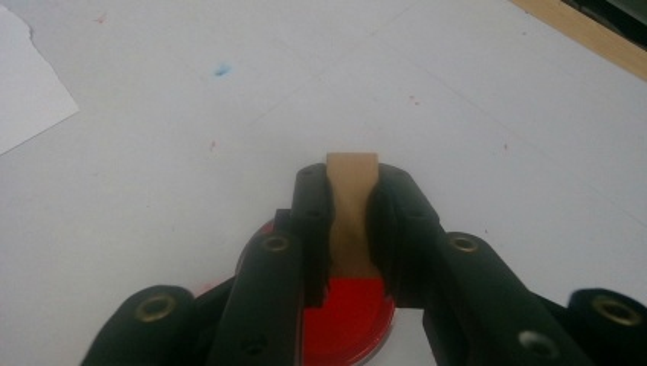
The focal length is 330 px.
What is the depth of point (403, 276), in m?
0.079
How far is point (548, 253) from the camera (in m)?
0.203
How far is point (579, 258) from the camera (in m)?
0.205
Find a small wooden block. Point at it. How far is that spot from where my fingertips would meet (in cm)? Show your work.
Where the fingertips would meet: pixel (349, 202), depth ≈ 11.2 cm
Small wooden block: pixel (351, 168), depth ≈ 9.9 cm
Ahead = object depth − fingertip depth = 9.9 − 11.2 = -1.3 cm
Right of the fingertips ≈ 0.0 cm
Down from the fingertips ≈ -1.1 cm
Distance = √(ahead² + right² + down²) = √((-1.3)² + 0.0² + (-1.1)²) = 1.7 cm
